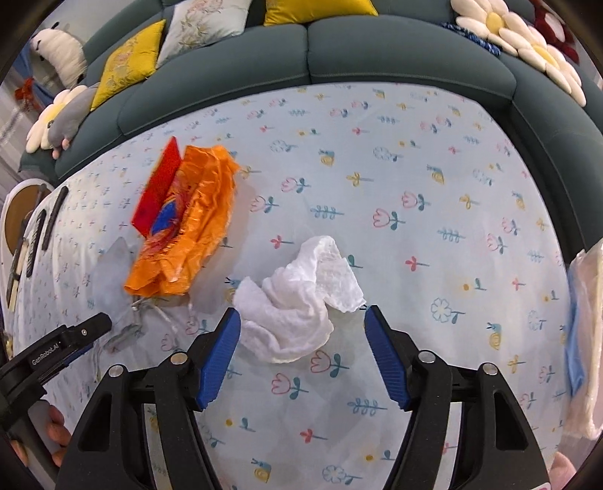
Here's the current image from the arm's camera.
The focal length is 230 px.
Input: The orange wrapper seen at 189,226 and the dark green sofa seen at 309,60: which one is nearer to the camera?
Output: the orange wrapper
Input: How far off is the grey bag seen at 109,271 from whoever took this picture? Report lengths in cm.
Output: approximately 18.9 cm
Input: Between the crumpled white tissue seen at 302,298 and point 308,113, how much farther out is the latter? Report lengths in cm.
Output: approximately 9.7 cm
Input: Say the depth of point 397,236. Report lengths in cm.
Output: approximately 15.7 cm
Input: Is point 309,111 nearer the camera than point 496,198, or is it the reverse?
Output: point 496,198
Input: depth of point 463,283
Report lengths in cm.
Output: approximately 13.6 cm
